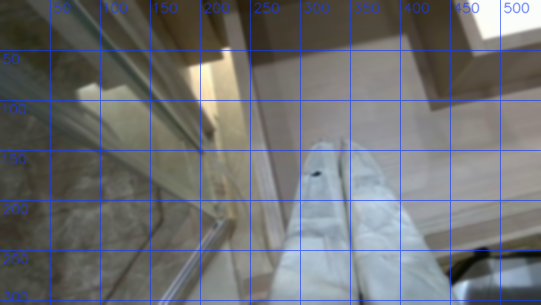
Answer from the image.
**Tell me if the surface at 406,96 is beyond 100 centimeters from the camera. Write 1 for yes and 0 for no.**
0

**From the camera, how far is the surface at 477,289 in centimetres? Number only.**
47.3

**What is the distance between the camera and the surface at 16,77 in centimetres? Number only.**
22.9

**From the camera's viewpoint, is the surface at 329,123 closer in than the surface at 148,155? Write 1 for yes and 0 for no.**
0

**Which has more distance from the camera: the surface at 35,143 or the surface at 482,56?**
surface at 35,143

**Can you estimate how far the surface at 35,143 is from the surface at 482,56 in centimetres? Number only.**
72.7

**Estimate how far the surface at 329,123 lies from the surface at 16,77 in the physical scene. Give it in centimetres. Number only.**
36.1

